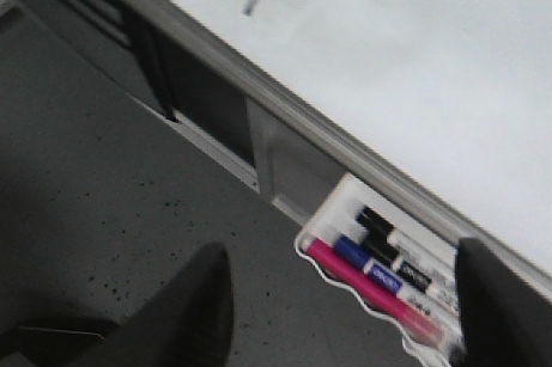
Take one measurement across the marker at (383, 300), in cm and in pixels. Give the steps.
Real size: about 13.1 cm
Edges: (303, 241), (441, 343)
Apparent size = sqrt((441 - 303)^2 + (343 - 241)^2) = 172 px
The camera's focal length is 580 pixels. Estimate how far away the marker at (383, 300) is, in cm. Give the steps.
Depth = focal length * real size / apparent size = 580 * 13.1 / 172 = 44.2 cm
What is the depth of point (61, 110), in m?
1.208
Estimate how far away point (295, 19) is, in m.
0.329
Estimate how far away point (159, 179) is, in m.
1.167
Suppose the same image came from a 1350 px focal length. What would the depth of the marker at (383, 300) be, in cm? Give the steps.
Depth = focal length * real size / apparent size = 1350 * 13.1 / 172 = 102.8 cm
